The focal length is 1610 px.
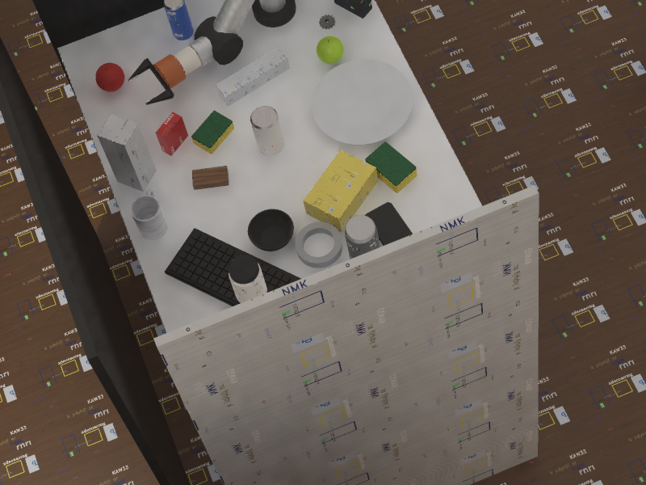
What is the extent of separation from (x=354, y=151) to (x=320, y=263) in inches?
12.58

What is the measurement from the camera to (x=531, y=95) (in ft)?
16.29

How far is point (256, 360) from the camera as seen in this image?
3.31 metres

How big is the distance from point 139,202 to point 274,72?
48.9cm

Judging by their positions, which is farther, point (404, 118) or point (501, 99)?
point (501, 99)

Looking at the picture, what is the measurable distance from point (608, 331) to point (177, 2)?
5.118 ft

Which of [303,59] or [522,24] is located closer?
[303,59]

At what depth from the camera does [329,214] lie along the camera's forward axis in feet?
12.10

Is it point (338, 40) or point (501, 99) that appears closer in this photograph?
point (338, 40)

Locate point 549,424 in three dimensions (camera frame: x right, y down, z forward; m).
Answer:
(0.625, 0.502, 4.439)

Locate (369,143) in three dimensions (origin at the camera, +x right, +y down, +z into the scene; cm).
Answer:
(11.0, -23.5, 382.2)

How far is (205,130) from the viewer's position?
3875 millimetres

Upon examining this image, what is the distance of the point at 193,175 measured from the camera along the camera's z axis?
383.0 centimetres

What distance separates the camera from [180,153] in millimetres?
3890

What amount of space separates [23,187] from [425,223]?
1753mm

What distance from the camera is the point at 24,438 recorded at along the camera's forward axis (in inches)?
181.21

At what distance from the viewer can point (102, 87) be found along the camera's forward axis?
3.97m
